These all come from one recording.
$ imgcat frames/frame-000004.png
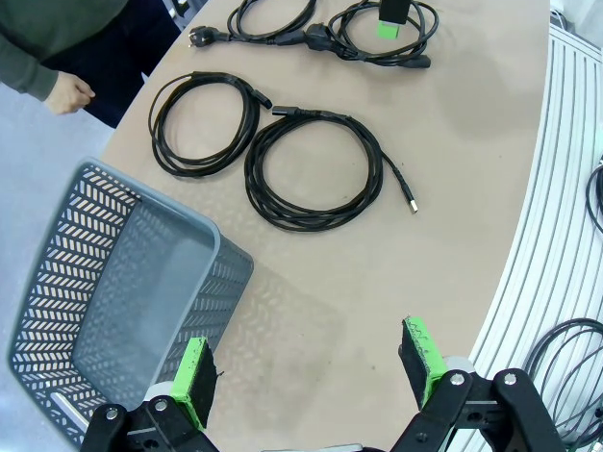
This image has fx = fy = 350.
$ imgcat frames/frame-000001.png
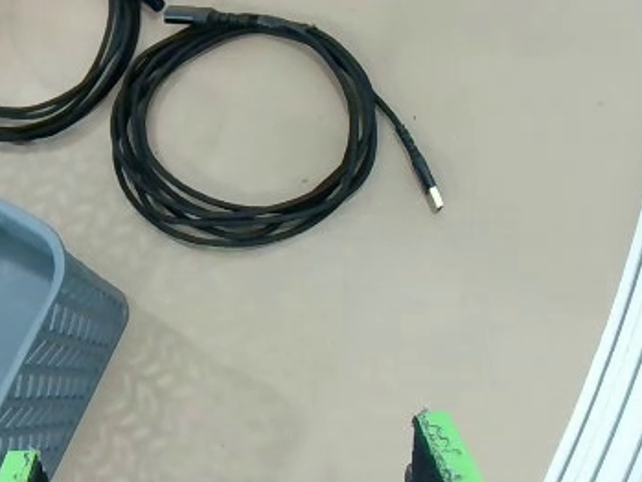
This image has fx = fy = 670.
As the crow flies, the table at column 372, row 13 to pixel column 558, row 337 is 247 mm.
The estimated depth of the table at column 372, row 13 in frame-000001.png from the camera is 446 mm.
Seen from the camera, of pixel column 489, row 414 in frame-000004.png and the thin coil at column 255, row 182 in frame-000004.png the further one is the thin coil at column 255, row 182 in frame-000004.png.
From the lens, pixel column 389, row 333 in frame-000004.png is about 368 mm away.
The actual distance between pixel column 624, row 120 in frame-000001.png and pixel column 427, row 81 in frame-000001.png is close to 147 mm.
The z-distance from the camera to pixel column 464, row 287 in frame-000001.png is 404 mm.
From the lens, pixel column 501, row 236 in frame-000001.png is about 413 mm away.
